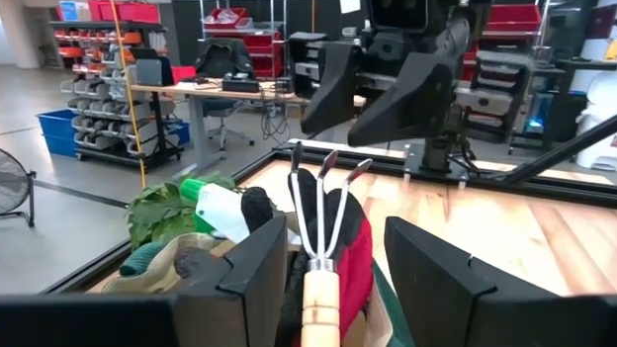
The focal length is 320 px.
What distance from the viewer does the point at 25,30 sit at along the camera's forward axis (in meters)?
5.014

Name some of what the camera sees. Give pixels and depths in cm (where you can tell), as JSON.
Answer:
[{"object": "rake", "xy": [321, 211]}, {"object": "green spray bottle", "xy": [210, 203], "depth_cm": 21.6}]

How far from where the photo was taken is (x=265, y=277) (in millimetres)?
75

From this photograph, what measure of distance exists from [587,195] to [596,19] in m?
3.742

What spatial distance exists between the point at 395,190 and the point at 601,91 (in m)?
3.663

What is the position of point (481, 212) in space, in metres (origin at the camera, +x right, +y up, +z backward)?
(0.297, -0.066, -0.547)

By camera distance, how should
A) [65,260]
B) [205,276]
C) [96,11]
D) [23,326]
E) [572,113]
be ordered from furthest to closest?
[572,113], [96,11], [65,260], [205,276], [23,326]

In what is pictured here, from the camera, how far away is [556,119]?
3.296 meters

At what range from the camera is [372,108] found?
0.655 ft

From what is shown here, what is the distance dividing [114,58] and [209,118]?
1.213m

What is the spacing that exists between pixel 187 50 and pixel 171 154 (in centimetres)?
268.6

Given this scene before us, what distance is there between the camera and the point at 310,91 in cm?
29.1

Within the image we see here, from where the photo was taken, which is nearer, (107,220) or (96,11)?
(107,220)

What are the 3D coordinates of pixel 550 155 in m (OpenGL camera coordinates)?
(0.443, 0.033, -0.580)

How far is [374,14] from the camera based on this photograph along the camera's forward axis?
23.3cm

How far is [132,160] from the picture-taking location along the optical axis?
2.823 metres

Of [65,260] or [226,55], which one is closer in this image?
[65,260]

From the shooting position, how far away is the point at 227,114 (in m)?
3.442
